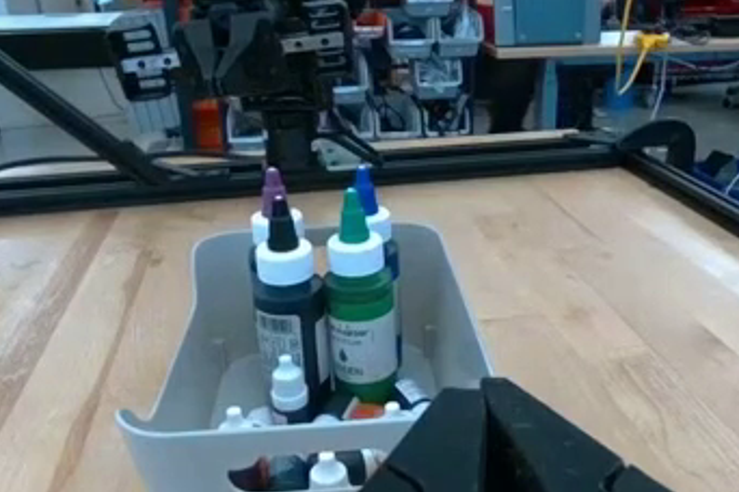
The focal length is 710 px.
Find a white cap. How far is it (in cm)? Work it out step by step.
Location: (290, 387)
Endpoints: (289, 354), (289, 411)
Size in pixels = 411 − 354 = 57 px
Real size ≈ 2.7 cm
Depth = focal length × real size / size in pixels = 710 × 2.7 / 57 = 33.6 cm
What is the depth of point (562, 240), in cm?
60.1
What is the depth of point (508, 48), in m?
2.276
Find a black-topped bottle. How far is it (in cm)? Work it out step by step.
Location: (290, 292)
Endpoints: (256, 303), (325, 299)
Size in pixels = √((325 − 256)² + (303 − 299)²) = 69 px
Real size ≈ 3.3 cm
Depth = focal length × real size / size in pixels = 710 × 3.3 / 69 = 34.0 cm
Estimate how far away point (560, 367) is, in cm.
42.1
